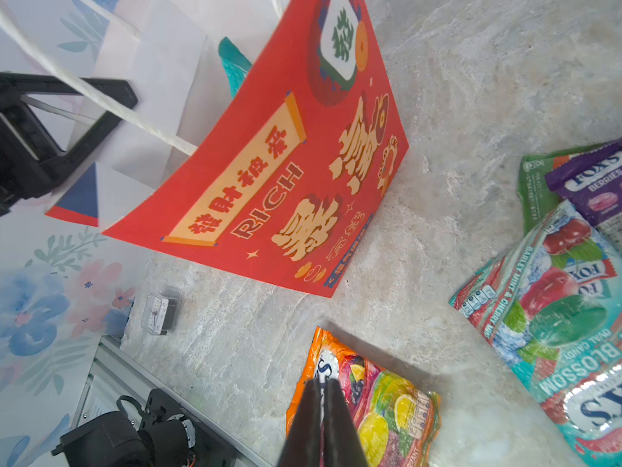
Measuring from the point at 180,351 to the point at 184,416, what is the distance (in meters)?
0.092

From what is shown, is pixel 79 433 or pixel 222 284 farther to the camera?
pixel 222 284

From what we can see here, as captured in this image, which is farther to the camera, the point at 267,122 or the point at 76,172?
the point at 76,172

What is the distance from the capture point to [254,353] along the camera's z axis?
415 mm

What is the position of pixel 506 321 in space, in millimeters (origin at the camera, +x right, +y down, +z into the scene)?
(176, 74, 252)

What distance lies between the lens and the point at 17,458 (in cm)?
54.1

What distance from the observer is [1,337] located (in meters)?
0.497

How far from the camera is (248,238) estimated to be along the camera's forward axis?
19.8 centimetres

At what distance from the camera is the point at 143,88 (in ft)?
0.720

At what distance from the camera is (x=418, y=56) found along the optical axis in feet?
1.261

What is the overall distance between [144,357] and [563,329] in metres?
0.608

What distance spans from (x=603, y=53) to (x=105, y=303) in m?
0.856

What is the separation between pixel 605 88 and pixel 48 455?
673mm

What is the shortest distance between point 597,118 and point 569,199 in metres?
0.096

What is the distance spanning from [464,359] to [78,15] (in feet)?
2.534

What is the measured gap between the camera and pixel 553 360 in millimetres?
231

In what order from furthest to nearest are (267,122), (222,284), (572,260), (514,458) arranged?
(222,284) → (514,458) → (572,260) → (267,122)

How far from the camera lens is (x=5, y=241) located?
0.481 metres

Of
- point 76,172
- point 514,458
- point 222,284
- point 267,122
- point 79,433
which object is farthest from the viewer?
point 222,284

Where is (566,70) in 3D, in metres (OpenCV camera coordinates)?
(0.270, -0.161, 0.292)

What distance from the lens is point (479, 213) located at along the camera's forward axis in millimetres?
305

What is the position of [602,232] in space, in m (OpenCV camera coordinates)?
(0.244, -0.001, 0.231)

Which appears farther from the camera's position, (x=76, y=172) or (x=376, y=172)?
(x=376, y=172)
